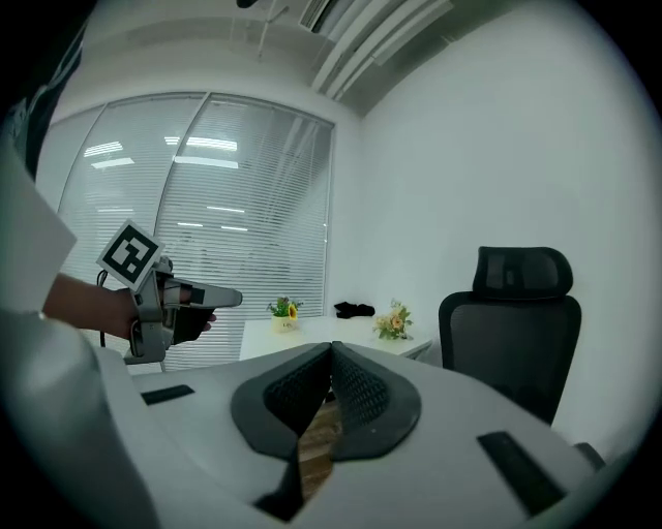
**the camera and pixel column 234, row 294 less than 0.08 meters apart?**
No

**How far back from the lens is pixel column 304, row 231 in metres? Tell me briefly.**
It's roughly 1.043 meters from the lens.

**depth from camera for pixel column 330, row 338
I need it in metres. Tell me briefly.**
Close to 0.675 meters.

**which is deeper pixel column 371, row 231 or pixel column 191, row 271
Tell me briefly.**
Pixel column 371, row 231 sits farther back.

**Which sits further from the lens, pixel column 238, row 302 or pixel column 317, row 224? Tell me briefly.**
Pixel column 317, row 224.

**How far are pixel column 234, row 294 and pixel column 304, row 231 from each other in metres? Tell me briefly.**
About 0.883 meters apart.

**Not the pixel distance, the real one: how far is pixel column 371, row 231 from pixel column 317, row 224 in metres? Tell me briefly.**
Around 0.405 meters, point to point.

